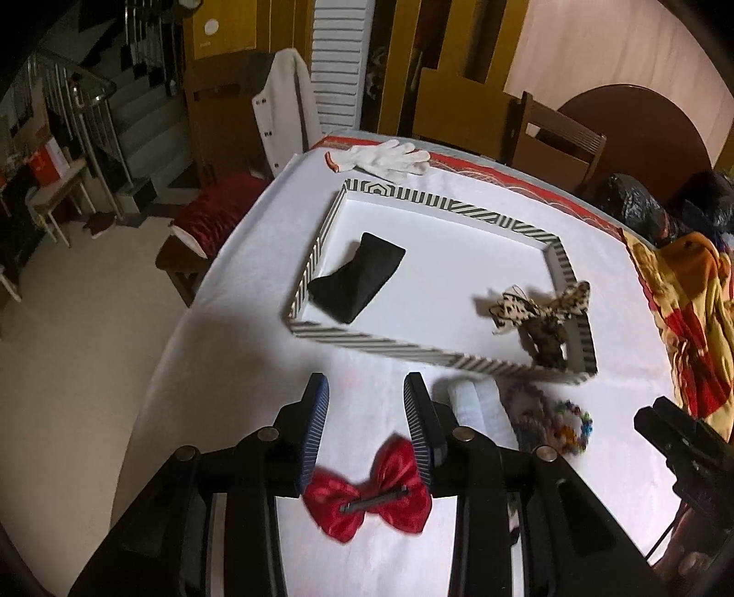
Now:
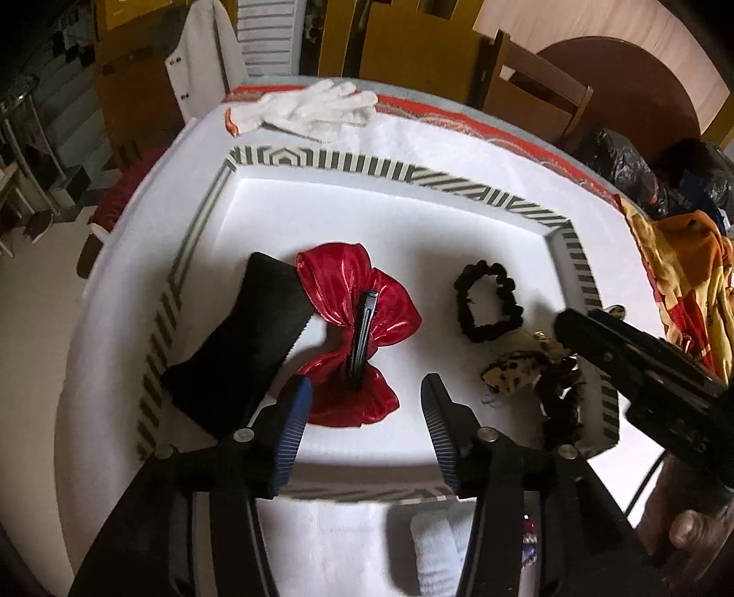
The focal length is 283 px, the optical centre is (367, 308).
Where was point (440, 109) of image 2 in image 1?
[474, 164]
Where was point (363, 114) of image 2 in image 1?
[421, 167]
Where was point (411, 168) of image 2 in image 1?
[451, 201]
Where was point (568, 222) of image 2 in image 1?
[556, 238]
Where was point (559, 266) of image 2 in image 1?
[552, 271]
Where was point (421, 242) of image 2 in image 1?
[456, 245]
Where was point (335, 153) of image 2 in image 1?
[407, 189]
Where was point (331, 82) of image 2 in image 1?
[397, 141]
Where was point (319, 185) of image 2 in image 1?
[395, 208]
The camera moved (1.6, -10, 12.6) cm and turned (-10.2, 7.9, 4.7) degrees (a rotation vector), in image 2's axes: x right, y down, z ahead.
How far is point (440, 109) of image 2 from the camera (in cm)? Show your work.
In image 1: (474, 164)
Lens distortion: too large to triangulate
Depth: about 34.9 cm
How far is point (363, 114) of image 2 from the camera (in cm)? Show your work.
In image 1: (421, 167)
Lens distortion: too large to triangulate
Depth: about 27.4 cm
